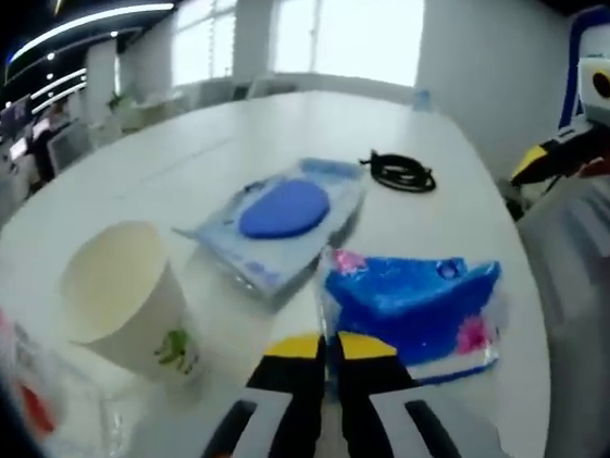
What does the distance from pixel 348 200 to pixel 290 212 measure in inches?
2.55

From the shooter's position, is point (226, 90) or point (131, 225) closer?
point (131, 225)

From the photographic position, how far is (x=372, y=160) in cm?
34.6

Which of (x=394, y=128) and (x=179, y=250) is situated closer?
(x=179, y=250)

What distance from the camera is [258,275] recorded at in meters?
0.156

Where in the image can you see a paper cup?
(133, 299)

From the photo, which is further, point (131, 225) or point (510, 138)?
point (510, 138)

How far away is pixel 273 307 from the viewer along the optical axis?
152 mm

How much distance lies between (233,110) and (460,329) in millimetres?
982

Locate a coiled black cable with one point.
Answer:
(401, 173)

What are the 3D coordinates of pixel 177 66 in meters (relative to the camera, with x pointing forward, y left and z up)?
(2.932, 2.390, 2.913)

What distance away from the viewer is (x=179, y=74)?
3008 millimetres

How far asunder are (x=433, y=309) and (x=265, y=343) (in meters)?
0.105

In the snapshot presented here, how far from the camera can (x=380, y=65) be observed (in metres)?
1.833

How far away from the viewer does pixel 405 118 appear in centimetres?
88.7

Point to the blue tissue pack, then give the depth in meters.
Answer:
(422,306), 0.118 meters

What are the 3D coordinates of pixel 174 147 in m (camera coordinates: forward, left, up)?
(0.449, 0.305, 0.187)

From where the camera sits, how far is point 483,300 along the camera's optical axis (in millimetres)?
119

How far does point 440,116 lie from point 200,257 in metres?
1.752

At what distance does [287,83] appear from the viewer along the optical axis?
2346 millimetres

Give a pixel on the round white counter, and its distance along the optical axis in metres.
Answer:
[244,132], 0.517 metres
